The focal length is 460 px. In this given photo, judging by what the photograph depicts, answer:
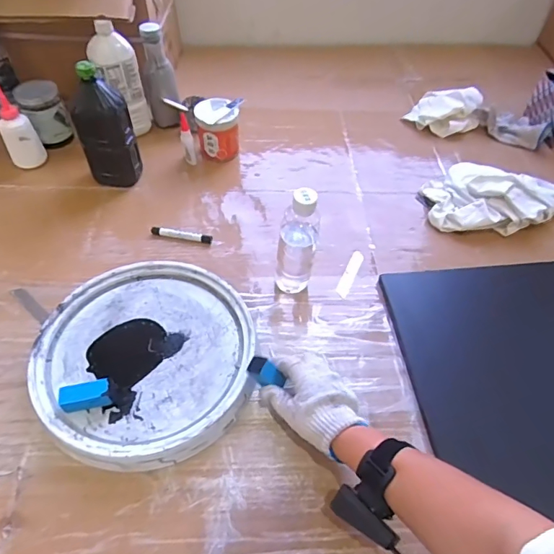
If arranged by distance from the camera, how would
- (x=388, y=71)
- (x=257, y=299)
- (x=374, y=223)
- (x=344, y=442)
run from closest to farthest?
1. (x=344, y=442)
2. (x=257, y=299)
3. (x=374, y=223)
4. (x=388, y=71)

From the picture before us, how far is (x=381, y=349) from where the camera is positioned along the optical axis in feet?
2.231

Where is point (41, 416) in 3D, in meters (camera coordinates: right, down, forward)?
(-0.288, 0.171, 0.559)

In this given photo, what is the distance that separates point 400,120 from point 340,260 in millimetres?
508

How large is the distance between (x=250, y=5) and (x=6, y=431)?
1.347 meters

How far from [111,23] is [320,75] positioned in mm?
636

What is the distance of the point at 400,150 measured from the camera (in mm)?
1038

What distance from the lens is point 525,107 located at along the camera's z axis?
1.148 m

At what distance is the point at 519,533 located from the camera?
34.2cm

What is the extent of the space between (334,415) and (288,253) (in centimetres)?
24.7

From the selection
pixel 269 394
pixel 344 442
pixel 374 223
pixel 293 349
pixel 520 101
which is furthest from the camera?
pixel 520 101

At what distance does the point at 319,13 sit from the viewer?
144.1cm

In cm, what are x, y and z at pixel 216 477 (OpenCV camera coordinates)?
(-7.3, 24.2, 54.8)

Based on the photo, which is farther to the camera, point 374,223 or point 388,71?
point 388,71

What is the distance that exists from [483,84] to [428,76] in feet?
0.548

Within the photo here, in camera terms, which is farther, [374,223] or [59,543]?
[374,223]

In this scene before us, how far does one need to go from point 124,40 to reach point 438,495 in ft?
3.002

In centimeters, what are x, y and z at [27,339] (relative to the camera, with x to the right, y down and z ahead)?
(-36.7, 9.2, 66.9)

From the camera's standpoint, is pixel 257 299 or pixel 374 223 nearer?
pixel 257 299

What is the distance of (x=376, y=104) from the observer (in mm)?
1172

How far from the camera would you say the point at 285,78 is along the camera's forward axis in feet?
4.241

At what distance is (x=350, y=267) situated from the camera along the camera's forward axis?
780mm

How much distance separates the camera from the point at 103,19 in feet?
2.766
